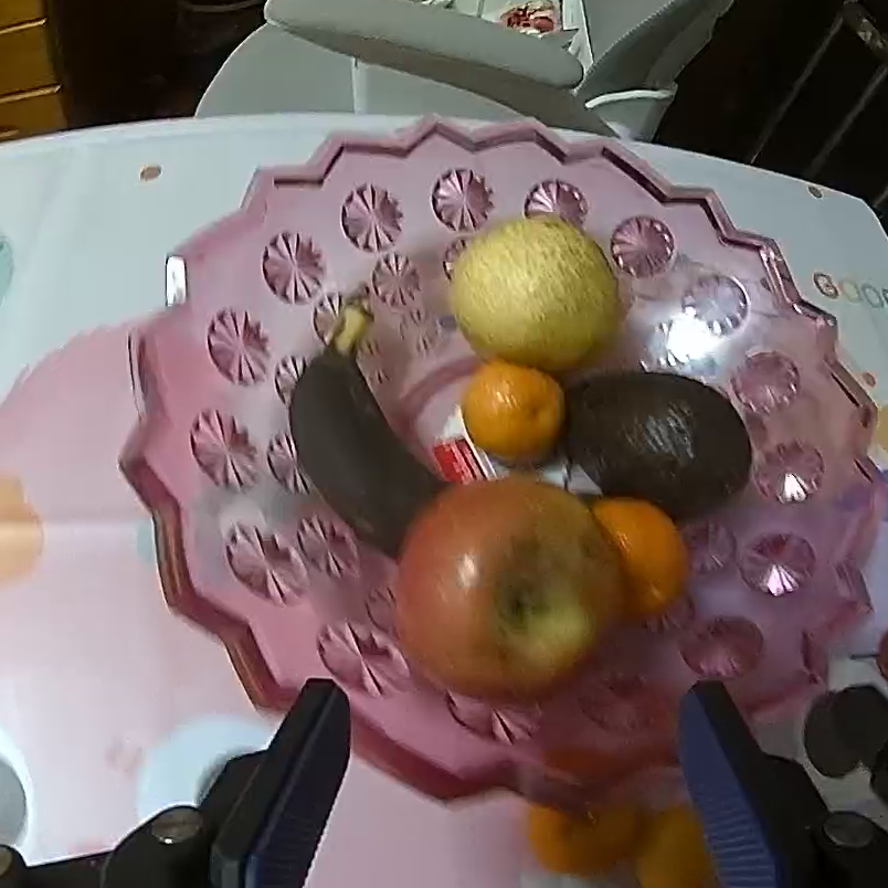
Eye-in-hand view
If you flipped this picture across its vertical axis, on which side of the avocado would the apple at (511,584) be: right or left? right
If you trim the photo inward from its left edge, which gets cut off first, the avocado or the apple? the apple
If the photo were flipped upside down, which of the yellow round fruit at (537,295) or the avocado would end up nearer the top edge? the avocado
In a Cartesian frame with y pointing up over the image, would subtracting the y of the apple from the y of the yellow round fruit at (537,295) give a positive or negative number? positive
